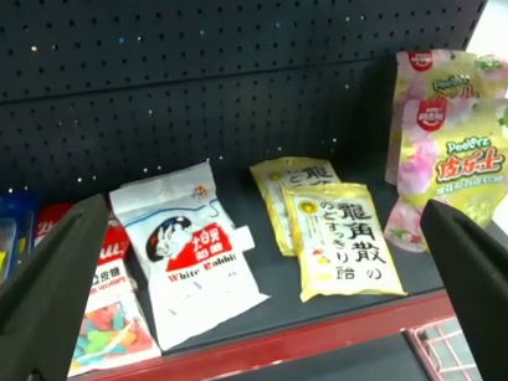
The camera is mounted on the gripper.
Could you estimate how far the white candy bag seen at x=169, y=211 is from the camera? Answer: 0.524 metres or so.
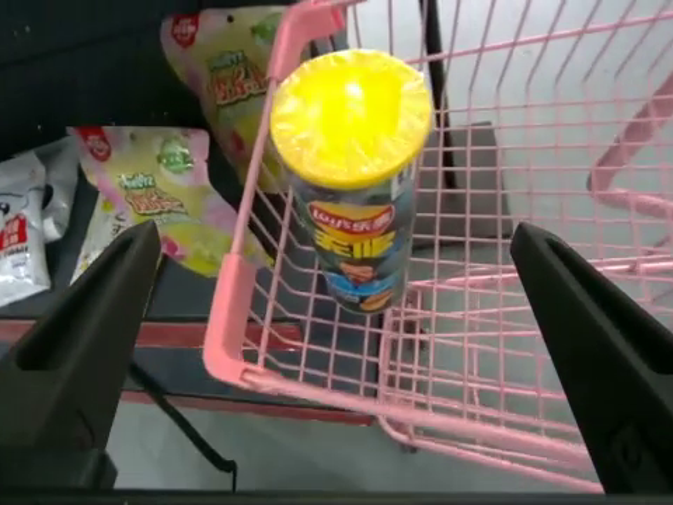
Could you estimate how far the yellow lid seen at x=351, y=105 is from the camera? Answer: 0.191 metres or so.
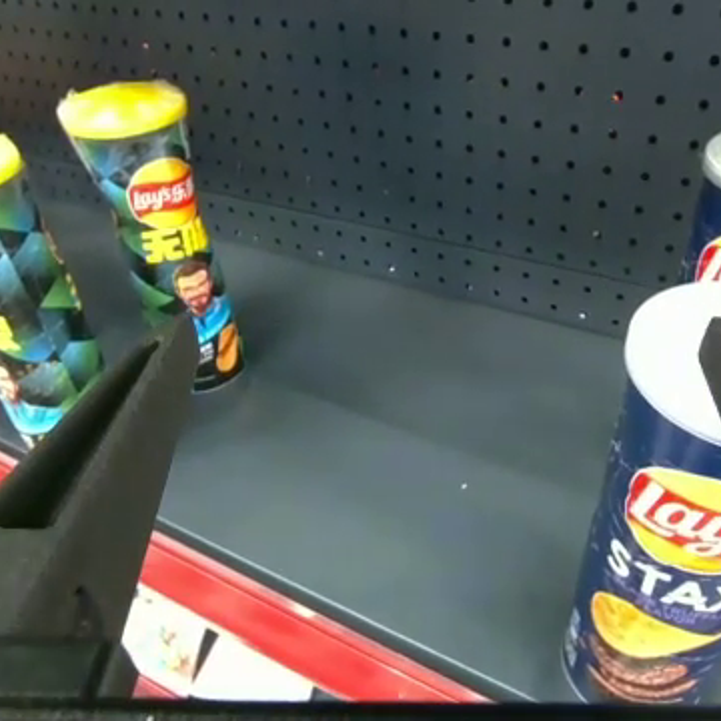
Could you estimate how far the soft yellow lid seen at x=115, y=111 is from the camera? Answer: 0.348 metres or so.
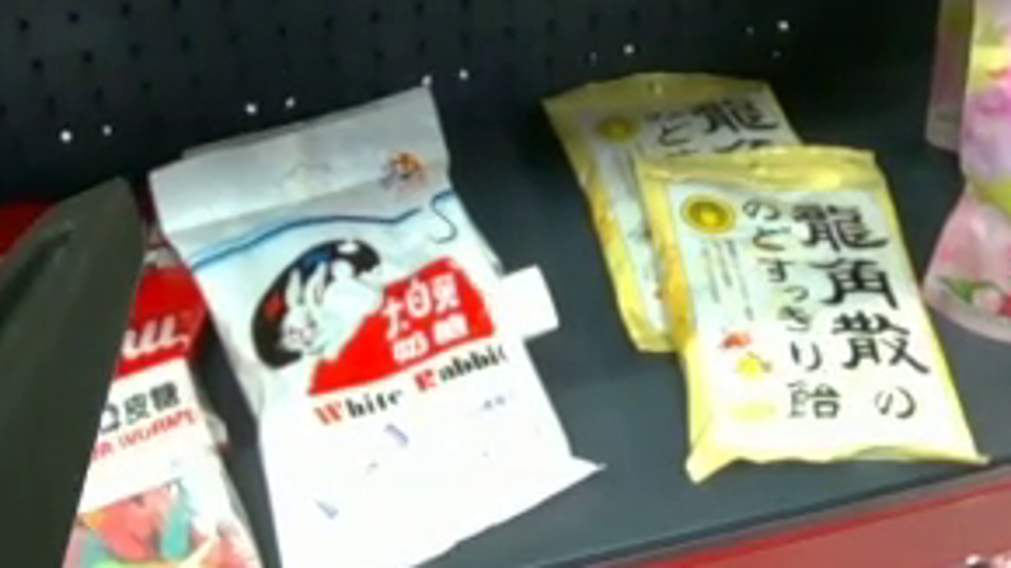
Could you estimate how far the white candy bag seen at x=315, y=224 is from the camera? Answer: 0.523 metres or so.
